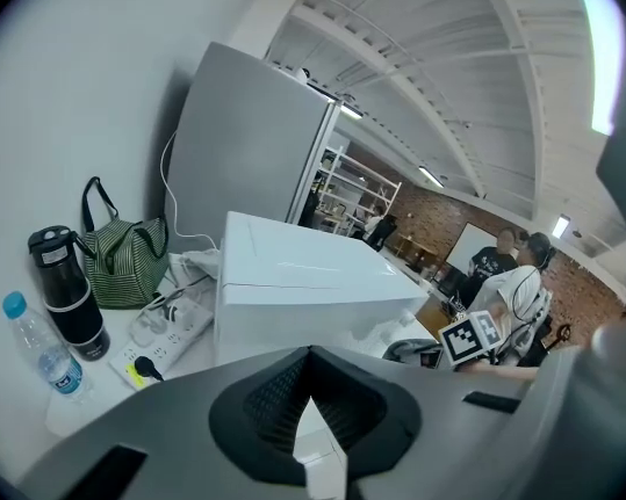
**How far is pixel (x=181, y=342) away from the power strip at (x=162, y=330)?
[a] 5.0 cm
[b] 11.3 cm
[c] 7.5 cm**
a

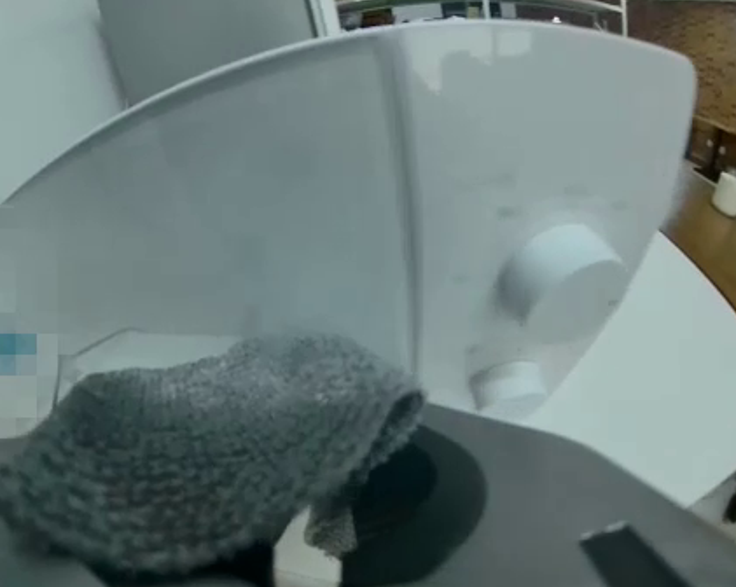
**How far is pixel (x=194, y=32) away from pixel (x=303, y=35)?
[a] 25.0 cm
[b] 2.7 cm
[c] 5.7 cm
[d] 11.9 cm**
a

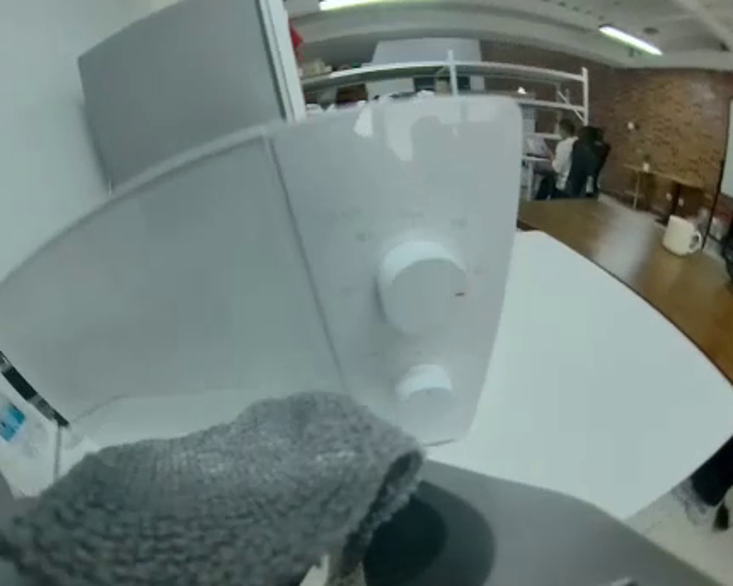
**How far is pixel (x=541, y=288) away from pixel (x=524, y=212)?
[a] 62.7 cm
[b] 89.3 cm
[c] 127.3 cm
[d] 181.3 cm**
a

